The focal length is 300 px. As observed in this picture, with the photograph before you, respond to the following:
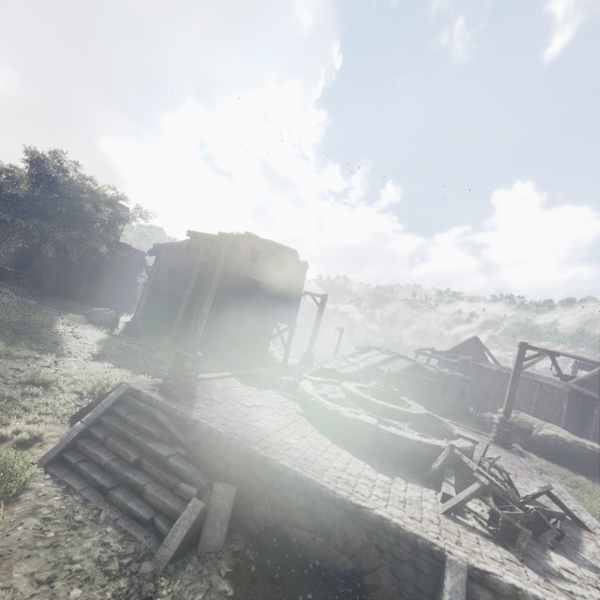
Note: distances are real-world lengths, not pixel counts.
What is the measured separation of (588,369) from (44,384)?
185 feet

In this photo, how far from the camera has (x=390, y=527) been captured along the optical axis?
5191 millimetres

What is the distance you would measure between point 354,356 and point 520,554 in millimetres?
26940

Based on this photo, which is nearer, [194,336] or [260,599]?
[260,599]

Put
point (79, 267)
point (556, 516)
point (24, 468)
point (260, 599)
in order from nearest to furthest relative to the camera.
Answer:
point (260, 599) → point (24, 468) → point (556, 516) → point (79, 267)

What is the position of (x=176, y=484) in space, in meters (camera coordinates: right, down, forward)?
(-2.53, 3.77, 6.14)

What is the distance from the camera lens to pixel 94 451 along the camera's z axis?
6656 millimetres

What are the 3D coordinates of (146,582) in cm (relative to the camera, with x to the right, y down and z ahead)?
(-237, 438, 464)

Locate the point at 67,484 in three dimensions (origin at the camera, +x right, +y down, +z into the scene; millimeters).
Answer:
(-4746, 3768, 6137)

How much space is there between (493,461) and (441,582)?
491 centimetres

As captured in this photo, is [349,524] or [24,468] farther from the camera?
[24,468]

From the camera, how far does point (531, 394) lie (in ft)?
95.8

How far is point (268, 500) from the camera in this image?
6.05 meters

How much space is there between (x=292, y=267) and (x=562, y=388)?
26551 millimetres

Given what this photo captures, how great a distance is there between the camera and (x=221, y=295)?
23.1 meters

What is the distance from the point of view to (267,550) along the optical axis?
5.91m

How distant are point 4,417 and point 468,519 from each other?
11.1 metres

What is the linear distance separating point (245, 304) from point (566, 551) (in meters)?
21.5

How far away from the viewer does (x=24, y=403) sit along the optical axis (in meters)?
8.51

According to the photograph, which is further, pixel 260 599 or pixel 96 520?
pixel 96 520

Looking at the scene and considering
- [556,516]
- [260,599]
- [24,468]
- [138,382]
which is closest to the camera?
[260,599]

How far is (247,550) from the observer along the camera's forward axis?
5.74 metres

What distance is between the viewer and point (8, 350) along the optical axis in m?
12.3
